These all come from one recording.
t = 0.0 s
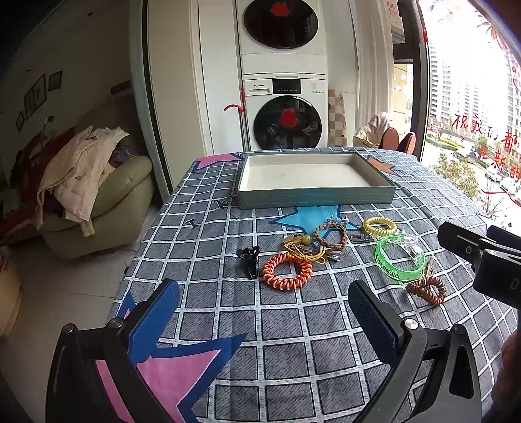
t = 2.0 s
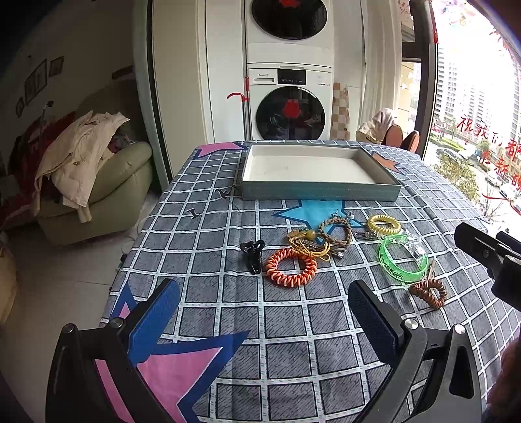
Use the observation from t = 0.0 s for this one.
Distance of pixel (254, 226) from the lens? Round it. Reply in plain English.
Roughly 0.30 m from the viewpoint.
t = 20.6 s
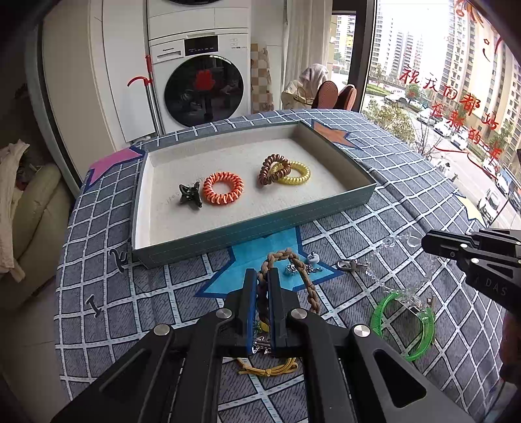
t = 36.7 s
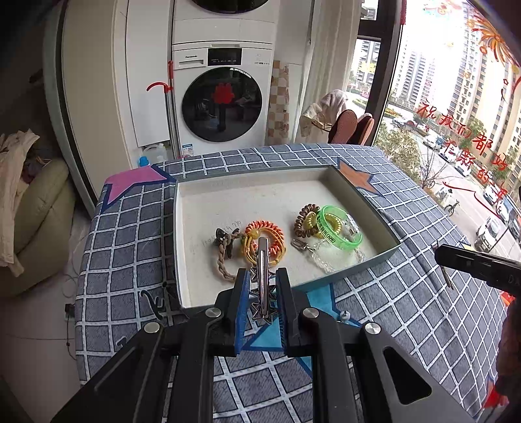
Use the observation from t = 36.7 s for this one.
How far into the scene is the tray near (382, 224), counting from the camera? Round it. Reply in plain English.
I'd estimate 0.27 m.
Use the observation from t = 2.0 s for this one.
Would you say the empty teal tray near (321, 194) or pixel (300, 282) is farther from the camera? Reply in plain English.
the empty teal tray near (321, 194)
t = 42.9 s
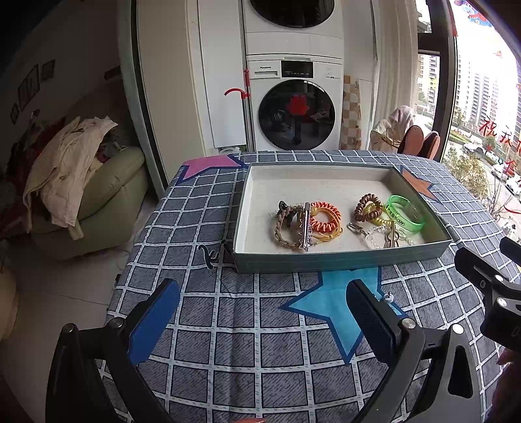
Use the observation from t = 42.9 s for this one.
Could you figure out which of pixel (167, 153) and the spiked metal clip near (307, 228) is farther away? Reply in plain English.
Pixel (167, 153) is the more distant one.
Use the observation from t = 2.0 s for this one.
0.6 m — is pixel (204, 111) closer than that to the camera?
No
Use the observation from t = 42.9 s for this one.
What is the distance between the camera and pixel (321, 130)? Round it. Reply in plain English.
About 1.19 m from the camera.
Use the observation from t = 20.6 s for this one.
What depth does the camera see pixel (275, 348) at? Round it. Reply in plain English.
Estimated at 0.07 m.
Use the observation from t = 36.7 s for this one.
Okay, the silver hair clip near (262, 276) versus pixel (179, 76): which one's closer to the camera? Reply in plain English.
The silver hair clip near (262, 276) sits closer.
